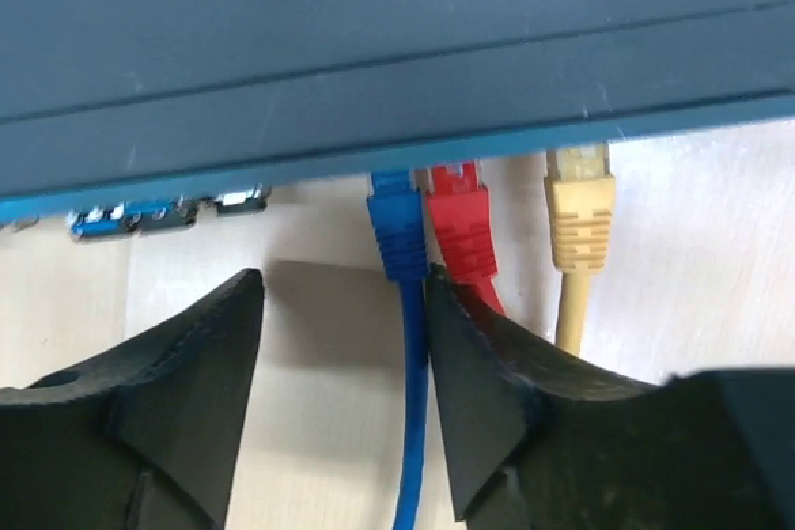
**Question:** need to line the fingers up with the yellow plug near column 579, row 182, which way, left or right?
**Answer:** right

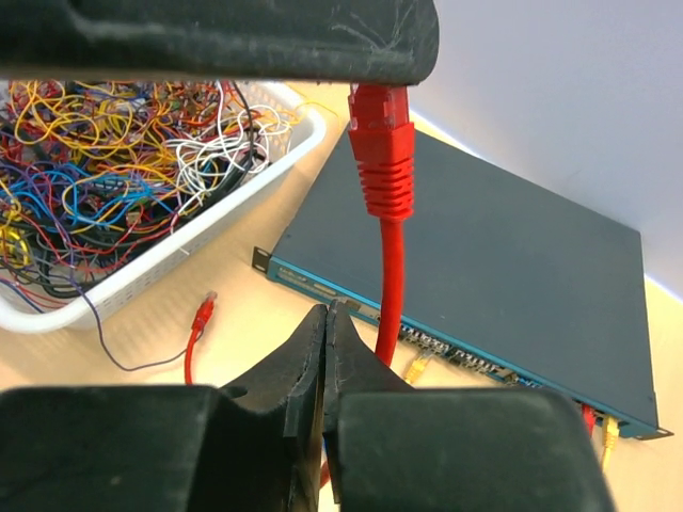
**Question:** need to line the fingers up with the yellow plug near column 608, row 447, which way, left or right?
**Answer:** right

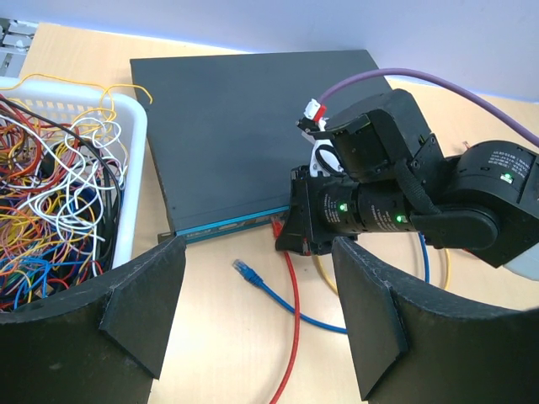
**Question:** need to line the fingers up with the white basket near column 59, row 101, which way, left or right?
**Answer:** left

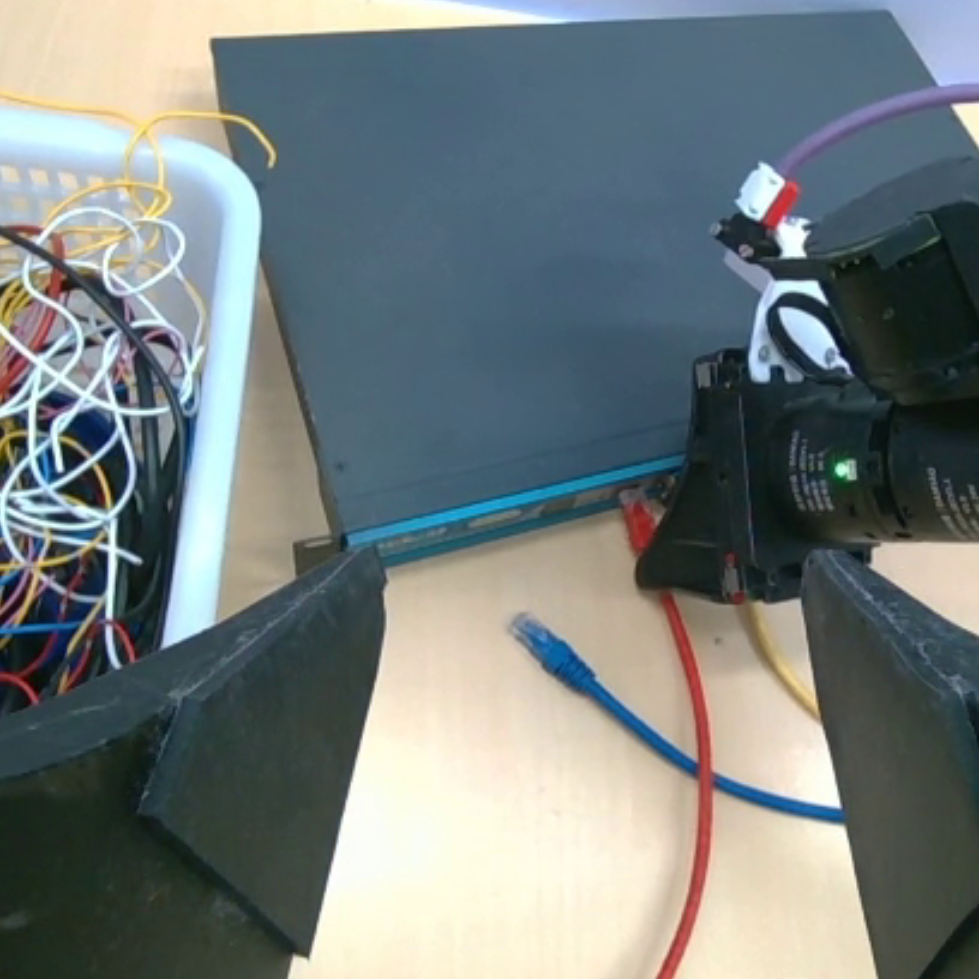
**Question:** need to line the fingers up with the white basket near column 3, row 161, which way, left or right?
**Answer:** left

